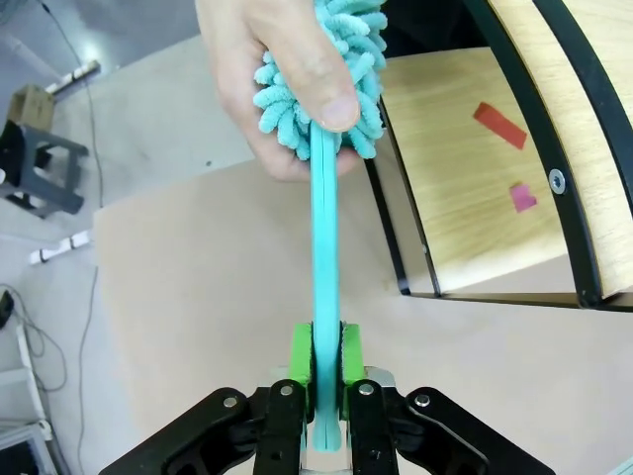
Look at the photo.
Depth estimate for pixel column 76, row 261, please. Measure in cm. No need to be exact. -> Approx. 135 centimeters.
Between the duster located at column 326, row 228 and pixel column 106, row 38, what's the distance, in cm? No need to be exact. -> Approx. 219 centimeters.
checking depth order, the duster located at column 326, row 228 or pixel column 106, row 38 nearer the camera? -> The duster located at column 326, row 228.
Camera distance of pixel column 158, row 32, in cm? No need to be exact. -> Approx. 150 centimeters.
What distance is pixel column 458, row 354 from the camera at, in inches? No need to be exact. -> Approx. 16 inches.
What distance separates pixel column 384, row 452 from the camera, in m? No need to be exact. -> Approx. 0.07 meters.
